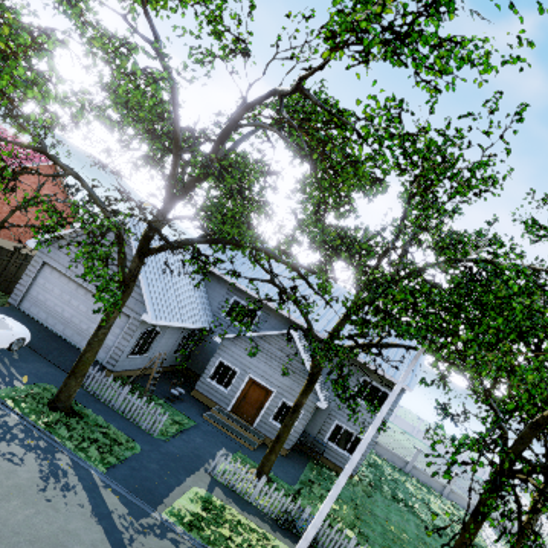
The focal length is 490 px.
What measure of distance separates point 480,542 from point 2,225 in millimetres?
32402

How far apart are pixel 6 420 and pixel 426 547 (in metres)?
19.9

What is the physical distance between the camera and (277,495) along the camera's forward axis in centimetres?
1966

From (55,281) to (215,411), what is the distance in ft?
31.8

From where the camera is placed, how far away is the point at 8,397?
16648 mm

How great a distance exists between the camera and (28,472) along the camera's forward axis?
13.4 meters

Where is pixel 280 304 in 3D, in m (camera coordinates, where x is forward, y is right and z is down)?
(17.93, 0.31, 1.18)

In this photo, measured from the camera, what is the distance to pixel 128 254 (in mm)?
22642

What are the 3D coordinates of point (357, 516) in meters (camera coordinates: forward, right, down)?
(22.08, 4.03, 11.55)

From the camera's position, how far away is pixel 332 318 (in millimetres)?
29438

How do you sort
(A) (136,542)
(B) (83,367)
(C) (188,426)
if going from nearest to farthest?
(A) (136,542), (B) (83,367), (C) (188,426)

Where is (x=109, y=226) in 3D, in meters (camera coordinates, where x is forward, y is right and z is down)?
(14.49, -4.57, -1.27)

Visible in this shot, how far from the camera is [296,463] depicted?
2485cm

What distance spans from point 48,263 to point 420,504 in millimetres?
25562

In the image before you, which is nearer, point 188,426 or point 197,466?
point 197,466

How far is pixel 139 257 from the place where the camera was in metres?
17.4

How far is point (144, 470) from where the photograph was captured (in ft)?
53.8

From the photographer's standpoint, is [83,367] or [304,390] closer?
[83,367]

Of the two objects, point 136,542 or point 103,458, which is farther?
point 103,458

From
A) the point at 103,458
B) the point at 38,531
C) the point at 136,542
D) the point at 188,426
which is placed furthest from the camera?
the point at 188,426

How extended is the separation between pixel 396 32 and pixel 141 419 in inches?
658

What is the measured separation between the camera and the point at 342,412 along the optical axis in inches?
1075

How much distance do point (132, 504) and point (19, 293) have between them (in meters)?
13.0
